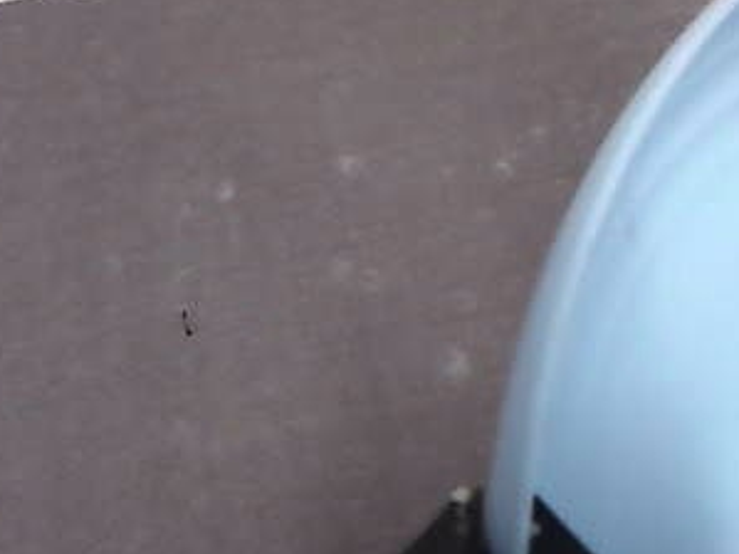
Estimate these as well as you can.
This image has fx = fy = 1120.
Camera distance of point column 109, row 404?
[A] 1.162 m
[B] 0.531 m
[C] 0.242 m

[B] 0.531 m

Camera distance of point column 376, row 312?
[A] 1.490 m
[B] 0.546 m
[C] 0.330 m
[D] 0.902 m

[B] 0.546 m

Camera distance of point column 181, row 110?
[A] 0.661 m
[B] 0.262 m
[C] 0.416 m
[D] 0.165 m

[A] 0.661 m

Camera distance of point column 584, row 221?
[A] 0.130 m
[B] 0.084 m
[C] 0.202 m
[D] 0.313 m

[A] 0.130 m

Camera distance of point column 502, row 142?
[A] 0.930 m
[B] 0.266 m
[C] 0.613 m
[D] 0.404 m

[C] 0.613 m

